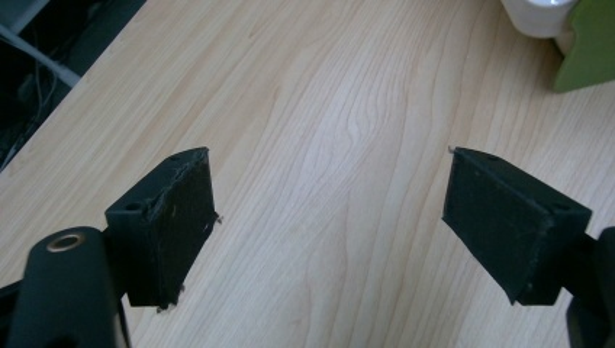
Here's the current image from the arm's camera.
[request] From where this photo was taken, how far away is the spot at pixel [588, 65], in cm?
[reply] 16.5 cm
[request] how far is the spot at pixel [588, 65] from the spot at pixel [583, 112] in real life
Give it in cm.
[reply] 2.7 cm
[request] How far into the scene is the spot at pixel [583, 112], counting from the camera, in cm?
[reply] 17.8 cm
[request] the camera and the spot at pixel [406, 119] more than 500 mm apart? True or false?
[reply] false
